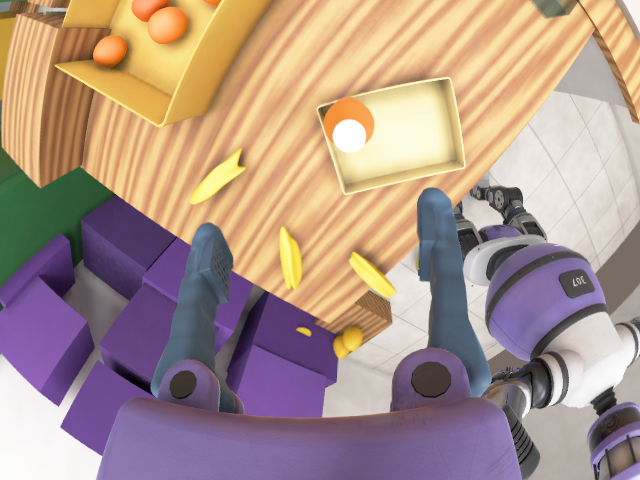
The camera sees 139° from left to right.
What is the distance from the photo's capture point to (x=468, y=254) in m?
0.86

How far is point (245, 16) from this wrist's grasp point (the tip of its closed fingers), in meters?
0.50

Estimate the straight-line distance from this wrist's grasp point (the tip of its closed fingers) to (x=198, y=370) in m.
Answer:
0.09

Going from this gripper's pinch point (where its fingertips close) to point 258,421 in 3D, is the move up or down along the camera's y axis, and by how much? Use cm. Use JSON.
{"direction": "down", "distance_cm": 4.1}

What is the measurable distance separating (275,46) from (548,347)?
3.066 ft

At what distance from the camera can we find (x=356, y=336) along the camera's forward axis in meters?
1.70

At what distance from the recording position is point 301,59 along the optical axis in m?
0.47

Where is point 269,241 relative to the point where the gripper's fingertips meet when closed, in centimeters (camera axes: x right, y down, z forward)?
(-14.0, 1.1, 59.2)

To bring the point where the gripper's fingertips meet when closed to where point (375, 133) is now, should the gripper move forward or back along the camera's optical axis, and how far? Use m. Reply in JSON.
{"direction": "forward", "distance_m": 0.404}

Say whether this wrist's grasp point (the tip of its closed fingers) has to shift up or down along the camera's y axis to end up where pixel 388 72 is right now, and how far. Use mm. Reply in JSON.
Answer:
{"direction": "up", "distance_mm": 345}

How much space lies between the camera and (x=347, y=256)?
72.8cm

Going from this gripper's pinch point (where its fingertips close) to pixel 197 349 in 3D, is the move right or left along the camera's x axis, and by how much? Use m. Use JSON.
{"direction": "left", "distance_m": 0.039}

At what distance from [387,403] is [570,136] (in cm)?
278.3

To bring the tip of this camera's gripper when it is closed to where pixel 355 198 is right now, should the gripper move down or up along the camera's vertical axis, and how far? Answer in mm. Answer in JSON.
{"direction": "up", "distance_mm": 94}

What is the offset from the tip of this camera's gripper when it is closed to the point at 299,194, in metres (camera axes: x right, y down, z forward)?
(-0.049, -0.105, 0.507)

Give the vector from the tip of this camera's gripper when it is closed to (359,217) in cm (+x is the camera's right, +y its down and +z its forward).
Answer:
(10.1, -5.0, 52.4)

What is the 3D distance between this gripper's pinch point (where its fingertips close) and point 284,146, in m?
0.50

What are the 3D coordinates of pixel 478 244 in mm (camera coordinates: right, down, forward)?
(612, 17, 896)

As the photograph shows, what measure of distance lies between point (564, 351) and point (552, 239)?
1.71 metres

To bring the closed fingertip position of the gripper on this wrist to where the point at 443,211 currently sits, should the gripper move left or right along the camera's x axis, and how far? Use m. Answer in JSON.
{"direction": "right", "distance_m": 0.055}
